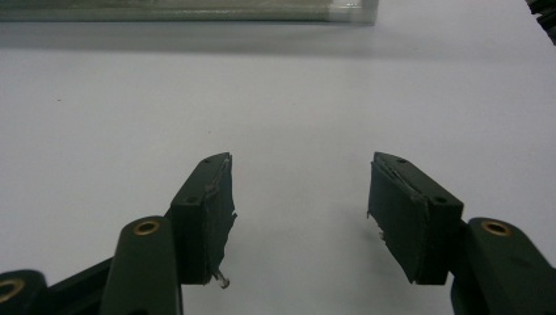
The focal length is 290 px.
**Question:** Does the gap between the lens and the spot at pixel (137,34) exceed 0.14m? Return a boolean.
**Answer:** True

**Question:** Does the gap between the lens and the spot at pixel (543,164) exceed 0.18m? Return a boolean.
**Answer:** False

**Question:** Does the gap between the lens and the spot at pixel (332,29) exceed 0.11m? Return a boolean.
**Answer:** True

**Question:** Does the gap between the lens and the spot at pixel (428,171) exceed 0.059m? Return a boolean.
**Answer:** True

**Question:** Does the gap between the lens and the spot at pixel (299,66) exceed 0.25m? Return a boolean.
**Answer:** False

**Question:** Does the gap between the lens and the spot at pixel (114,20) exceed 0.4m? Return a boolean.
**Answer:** False

